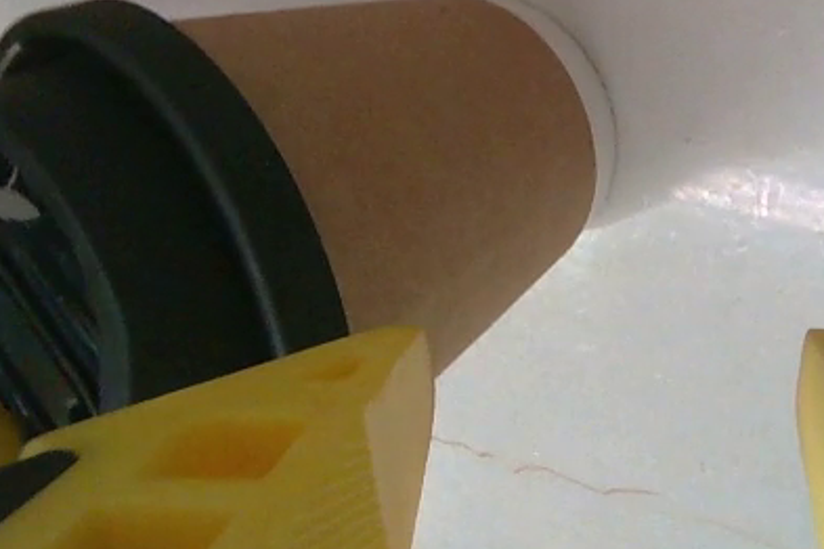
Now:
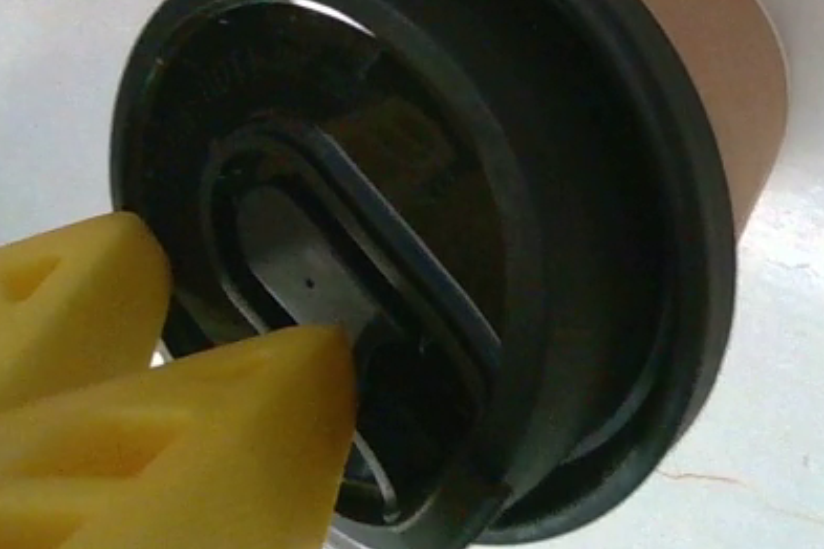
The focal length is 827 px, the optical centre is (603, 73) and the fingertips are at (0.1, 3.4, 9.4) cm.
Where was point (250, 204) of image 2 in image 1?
out of view
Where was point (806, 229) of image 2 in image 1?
[649, 244]
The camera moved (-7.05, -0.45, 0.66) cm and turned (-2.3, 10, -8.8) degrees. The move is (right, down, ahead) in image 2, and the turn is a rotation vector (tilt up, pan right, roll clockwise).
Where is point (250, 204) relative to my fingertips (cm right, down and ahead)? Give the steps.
In image 1: out of view, so can't triangulate
Depth by eye ≈ 9.6 cm
Right of the camera = (x - centre x) × depth / focal length = (250 - 603) × 9.6 / 827 = -4.1 cm
Down from the camera = (y - centre y) × depth / focal length = (204 - 73) × 9.6 / 827 = 1.5 cm
Offset = (right, down, depth) - fingertips = (-4.1, 1.5, 9.6) - (0.1, 3.4, 9.4) = (-4.2, -1.9, 0.2) cm
Would the fingertips close on that exact spot? maybe
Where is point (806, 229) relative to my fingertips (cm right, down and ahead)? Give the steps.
In image 1: (649, 244)
Lens distortion: small
With the camera's turn undone = (649, 244) rotated by (2.3, -10, 8.8) degrees = (481, 205)
Shift in x = 481 - 806 = -325 px
Pixels from centre = 481 - 603 = -122 px
Depth = (focal length × move right - pixels from centre × move ahead) / shift = (827 × (-7.05) - (-122) × 0.66) / (-325) = (-5830.35 - (-80.52)) / (-325) = -5749.83 / (-325) = 17.7 cm
Right of the camera = (x - centre x) × depth / focal length = (806 - 603) × 17.7 / 827 = 4.3 cm
Down from the camera = (y - centre y) × depth / focal length = (229 - 73) × 17.7 / 827 = 3.3 cm
Offset = (right, down, depth) - fingertips = (4.3, 3.3, 17.7) - (0.1, 3.4, 9.4) = (4.2, -0.1, 8.3) cm
Would the fingertips close on that exact spot? no
